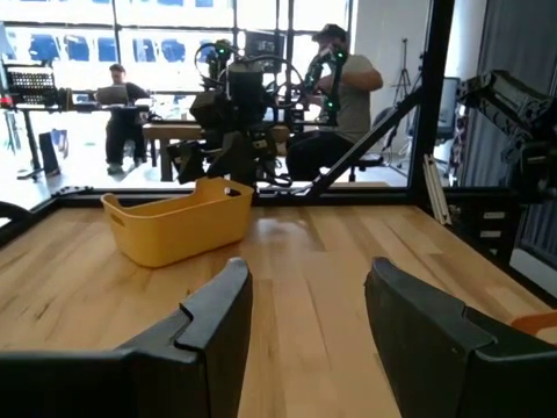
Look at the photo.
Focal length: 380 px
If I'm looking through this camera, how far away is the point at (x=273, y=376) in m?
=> 0.38
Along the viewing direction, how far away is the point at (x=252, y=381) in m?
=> 0.37
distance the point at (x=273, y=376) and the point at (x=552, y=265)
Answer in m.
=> 2.40
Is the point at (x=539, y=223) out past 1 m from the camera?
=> yes
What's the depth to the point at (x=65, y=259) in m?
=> 0.61
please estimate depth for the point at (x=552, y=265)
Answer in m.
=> 2.17
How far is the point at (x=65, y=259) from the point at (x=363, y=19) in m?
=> 4.10
